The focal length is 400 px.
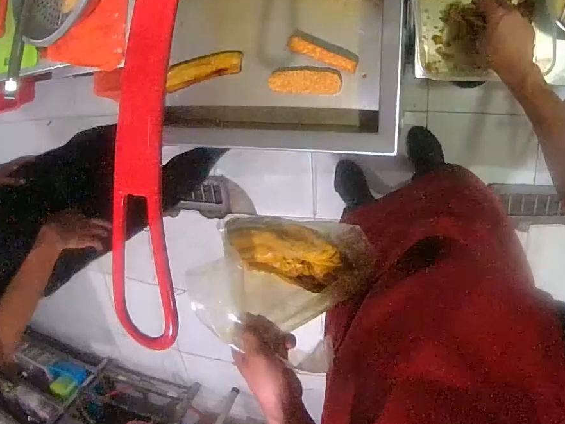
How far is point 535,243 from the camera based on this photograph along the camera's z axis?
124.3 centimetres

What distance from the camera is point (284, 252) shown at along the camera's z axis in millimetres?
524

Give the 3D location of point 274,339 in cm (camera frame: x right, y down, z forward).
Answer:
(-1.6, 15.8, 47.6)

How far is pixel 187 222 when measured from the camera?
5.332ft

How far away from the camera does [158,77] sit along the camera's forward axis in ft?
0.64

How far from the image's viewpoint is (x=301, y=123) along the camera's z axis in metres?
0.56

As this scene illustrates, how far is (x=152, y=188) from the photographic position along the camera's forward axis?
0.665 feet

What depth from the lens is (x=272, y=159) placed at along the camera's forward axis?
151.3 centimetres

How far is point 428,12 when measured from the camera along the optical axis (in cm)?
57.9

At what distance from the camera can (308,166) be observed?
56.62 inches
